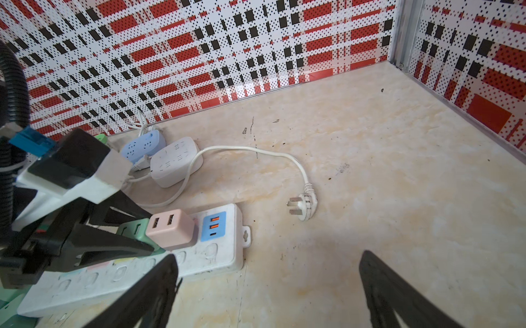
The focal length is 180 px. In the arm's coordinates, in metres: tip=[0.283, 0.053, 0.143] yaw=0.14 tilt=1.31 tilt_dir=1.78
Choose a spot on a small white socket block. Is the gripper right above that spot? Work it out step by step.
Small white socket block: pixel (174, 162)
Where the gripper would land: (298, 318)
Offset right in the image ~ -0.210 m
Offset up in the image ~ 0.233 m
Image right, in the arm's axes = (cos(yaw), sin(yaw)) = (cos(0.14), sin(0.14)) = (0.990, 0.140)
Image up, in the arm's axes = (-sin(yaw), cos(yaw)) = (-0.140, 0.990)
Move = offset right * image right + offset up * image up = -0.210 * (0.990, 0.140) + 0.233 * (-0.140, 0.990) = (-0.241, 0.201) m
New position = tip + move = (0.283, 0.053) + (-0.241, 0.201) = (0.042, 0.254) m
Length of the move = sqrt((-0.241)**2 + 0.201**2) = 0.314 m
Lined up (within 0.02 m)? 0.314 >= 0.02, so no
